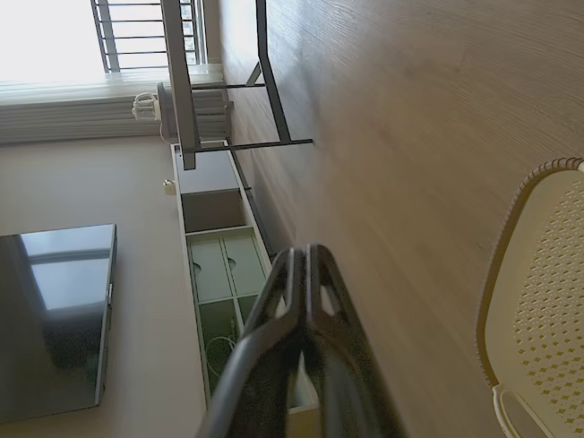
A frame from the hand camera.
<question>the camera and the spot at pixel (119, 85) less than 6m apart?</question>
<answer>yes</answer>
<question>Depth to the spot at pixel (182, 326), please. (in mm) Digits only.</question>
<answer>2081</answer>
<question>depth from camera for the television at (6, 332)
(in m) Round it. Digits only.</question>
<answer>1.88</answer>
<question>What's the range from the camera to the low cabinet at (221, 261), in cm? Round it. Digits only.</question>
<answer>189</answer>
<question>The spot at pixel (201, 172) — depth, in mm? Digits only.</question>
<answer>2435</answer>
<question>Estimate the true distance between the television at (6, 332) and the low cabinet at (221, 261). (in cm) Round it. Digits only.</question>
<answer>94</answer>
